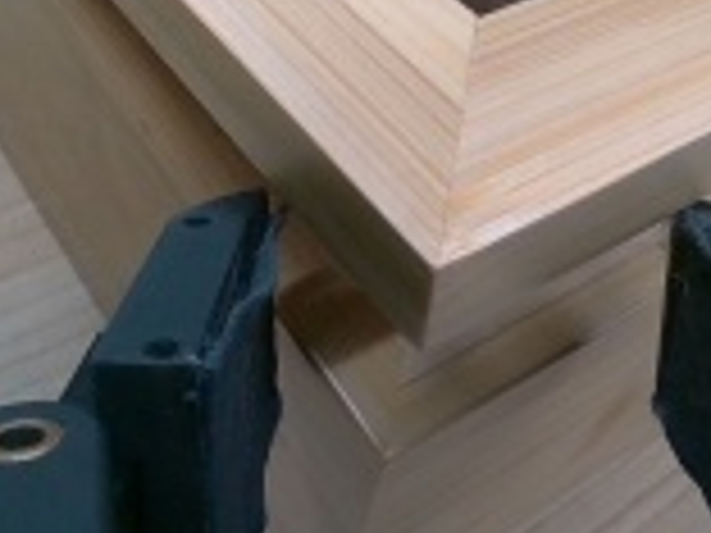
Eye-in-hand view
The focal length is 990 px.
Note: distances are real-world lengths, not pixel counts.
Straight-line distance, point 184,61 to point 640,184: 47 millimetres.
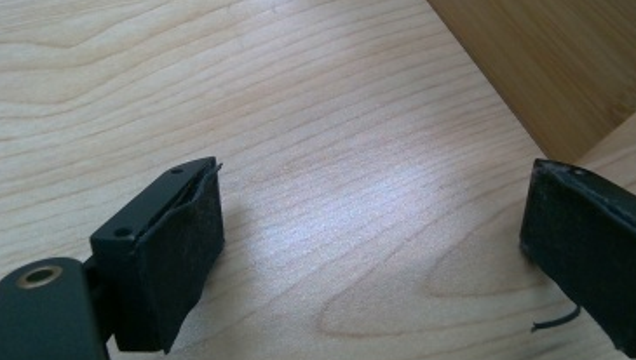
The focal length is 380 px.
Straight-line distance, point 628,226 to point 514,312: 39 millimetres.
